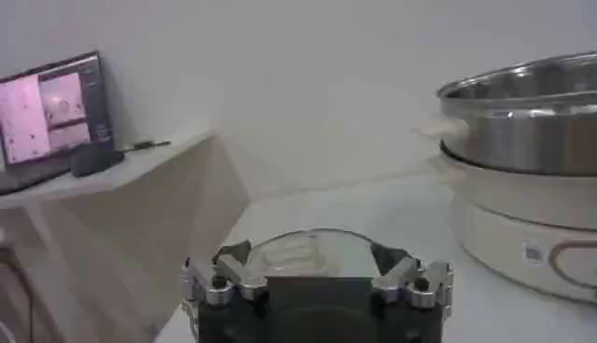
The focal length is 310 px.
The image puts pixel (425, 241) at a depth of 47.6 centimetres.
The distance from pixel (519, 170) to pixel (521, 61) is 47.8 centimetres.
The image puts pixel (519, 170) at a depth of 29.2 centimetres.
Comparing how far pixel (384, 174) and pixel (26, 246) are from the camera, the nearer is pixel (384, 174).
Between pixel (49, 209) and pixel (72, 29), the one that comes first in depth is pixel (72, 29).
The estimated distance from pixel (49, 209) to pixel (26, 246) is 17.1 centimetres.
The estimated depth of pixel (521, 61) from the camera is 62.9 centimetres.
